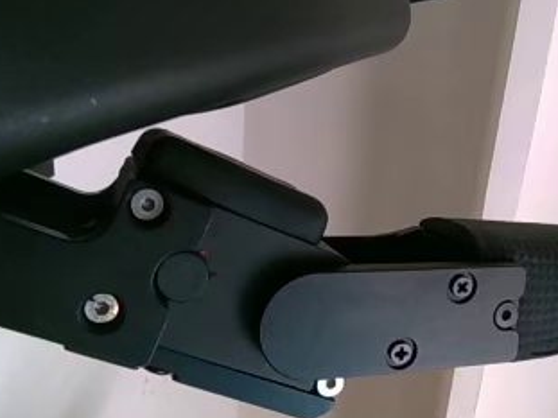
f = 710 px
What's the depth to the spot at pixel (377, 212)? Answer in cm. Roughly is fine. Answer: 29 centimeters.
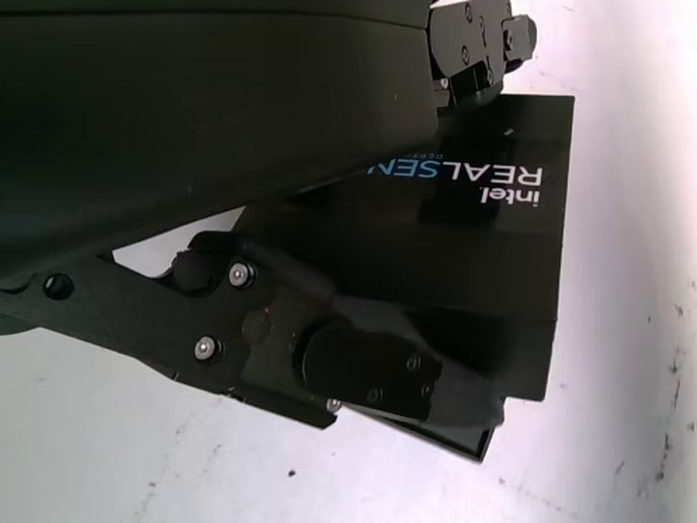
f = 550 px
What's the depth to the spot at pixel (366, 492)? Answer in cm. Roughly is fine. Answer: 23 centimeters.
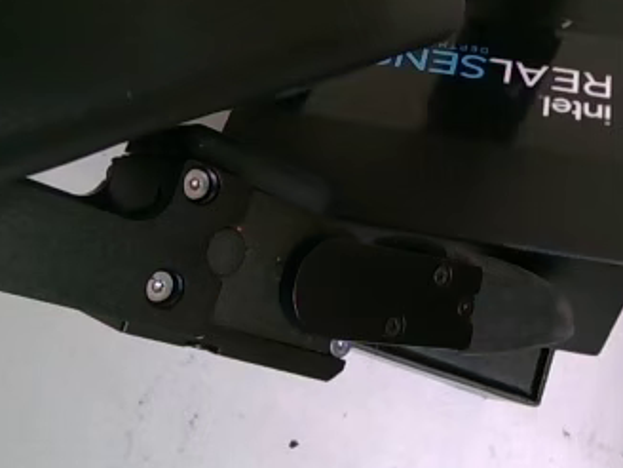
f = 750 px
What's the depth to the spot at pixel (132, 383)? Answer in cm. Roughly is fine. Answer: 24 centimeters.
